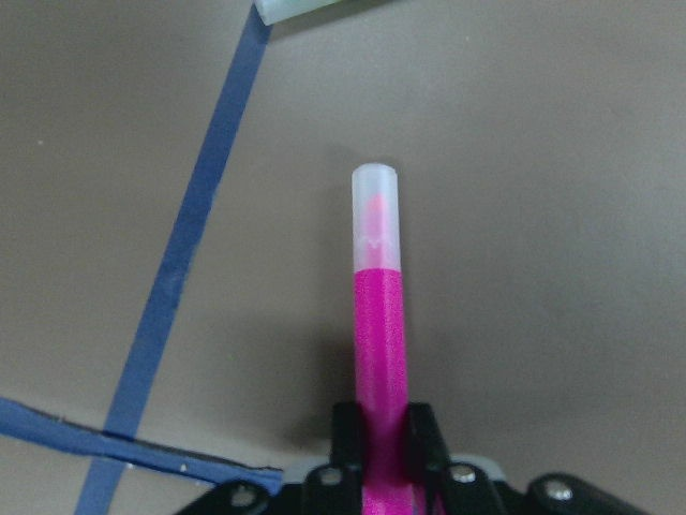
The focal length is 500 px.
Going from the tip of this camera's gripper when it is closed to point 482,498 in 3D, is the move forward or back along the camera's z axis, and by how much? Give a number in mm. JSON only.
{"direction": "back", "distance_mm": 55}

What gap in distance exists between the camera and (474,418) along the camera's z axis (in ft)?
0.52

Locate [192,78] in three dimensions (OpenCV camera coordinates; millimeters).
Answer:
(-57, -64, 181)

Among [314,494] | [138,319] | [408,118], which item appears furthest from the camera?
[408,118]

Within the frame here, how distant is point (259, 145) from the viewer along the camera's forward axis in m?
0.18

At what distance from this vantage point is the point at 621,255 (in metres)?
0.18

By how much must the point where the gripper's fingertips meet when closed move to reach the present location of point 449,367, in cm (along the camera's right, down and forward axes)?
(2.2, -2.3, 0.3)

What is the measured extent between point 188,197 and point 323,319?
6.2 cm

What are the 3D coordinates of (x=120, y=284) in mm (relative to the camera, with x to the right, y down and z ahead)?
(-75, 10, 162)

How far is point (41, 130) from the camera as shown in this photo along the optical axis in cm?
17.2

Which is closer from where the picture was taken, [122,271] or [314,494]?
[314,494]

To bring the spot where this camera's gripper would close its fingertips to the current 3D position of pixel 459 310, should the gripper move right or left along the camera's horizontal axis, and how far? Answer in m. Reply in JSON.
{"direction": "right", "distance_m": 0.026}

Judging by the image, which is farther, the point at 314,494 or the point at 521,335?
the point at 521,335

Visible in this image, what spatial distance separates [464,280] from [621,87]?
10.3 centimetres

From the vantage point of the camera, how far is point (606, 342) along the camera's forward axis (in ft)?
0.55

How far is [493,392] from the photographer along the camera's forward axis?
162mm

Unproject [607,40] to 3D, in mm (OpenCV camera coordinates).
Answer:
(104, -86, 199)

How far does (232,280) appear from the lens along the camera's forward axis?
0.16m

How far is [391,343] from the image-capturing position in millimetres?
151

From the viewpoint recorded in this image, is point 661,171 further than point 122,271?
Yes

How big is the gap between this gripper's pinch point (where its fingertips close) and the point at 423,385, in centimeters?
2.2

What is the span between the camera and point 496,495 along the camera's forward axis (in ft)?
0.35

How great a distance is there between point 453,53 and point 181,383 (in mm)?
155

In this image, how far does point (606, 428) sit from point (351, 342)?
0.289 feet

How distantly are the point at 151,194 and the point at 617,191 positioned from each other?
0.17 m

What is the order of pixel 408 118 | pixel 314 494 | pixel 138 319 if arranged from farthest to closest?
pixel 408 118, pixel 138 319, pixel 314 494

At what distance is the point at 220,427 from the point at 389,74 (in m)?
0.14
